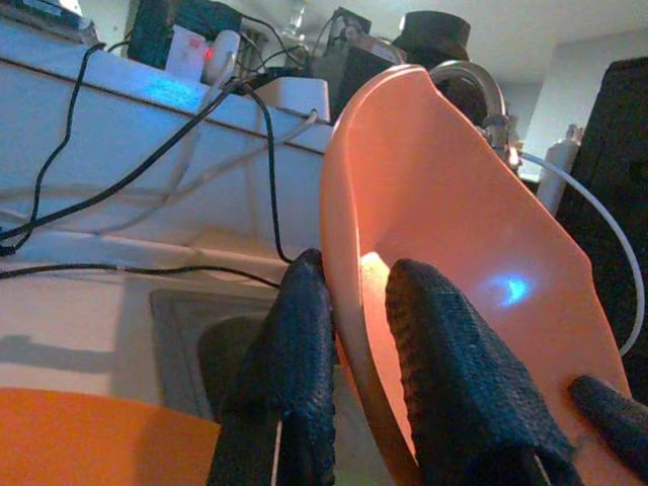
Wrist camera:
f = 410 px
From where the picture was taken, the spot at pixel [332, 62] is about 72 centimetres away.
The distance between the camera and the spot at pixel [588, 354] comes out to 19 centimetres.
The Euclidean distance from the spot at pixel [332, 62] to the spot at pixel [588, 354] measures 66 centimetres.
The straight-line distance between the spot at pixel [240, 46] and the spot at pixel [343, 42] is 31 centimetres.
